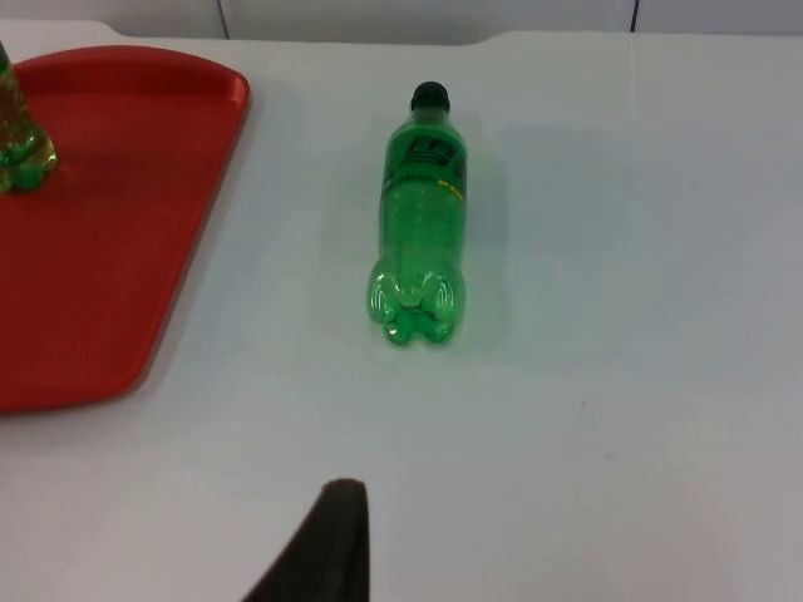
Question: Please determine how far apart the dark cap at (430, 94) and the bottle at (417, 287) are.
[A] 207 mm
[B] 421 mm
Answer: [A] 207 mm

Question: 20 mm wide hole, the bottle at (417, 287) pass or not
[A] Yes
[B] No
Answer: [B] No

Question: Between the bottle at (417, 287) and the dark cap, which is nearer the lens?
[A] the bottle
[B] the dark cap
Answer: [A] the bottle

